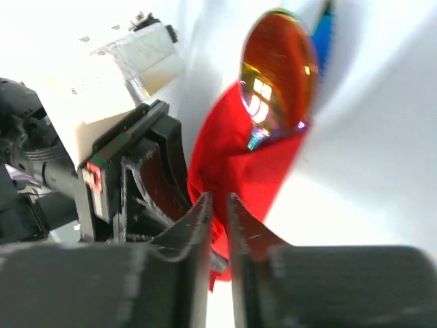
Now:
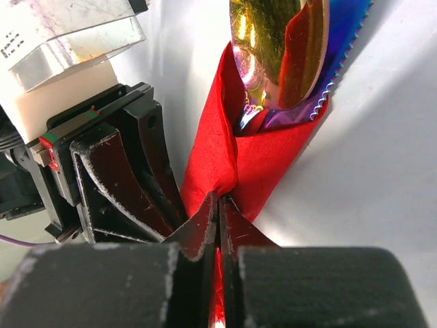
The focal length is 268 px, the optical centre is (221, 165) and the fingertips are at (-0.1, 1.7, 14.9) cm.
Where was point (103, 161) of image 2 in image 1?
[147, 172]
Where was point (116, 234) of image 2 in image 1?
[147, 236]
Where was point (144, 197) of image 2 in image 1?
[175, 201]
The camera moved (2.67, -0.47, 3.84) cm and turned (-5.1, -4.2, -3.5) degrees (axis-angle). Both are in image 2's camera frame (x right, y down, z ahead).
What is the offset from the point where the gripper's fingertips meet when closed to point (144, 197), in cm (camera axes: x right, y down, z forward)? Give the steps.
Same point in image 1: (175, 201)
Lens distortion: small
Without the rotation = (175, 201) rotated by (5.1, 4.2, 3.5) degrees = (194, 174)
Shift in x = 194 - 144 = 50 px
Pixels from centre = 194 - 221 = -27 px
Depth = (focal length × move right - pixels from centre × move ahead) / shift = (268 × 2.67 - (-27) × 3.84) / 50 = (715.56 - (-103.68)) / 50 = 819.24 / 50 = 16.4 cm
Right of the camera = (x - centre x) × depth / focal length = (144 - 221) × 16.4 / 268 = -4.7 cm
Down from the camera = (y - centre y) × depth / focal length = (197 - 165) × 16.4 / 268 = 2.0 cm
From the fingertips = (right, down, depth) - fingertips = (-4.7, 2.0, 16.4) - (-0.1, 1.7, 14.9) = (-4.6, 0.3, 1.5) cm
Would the fingertips close on that exact spot? maybe
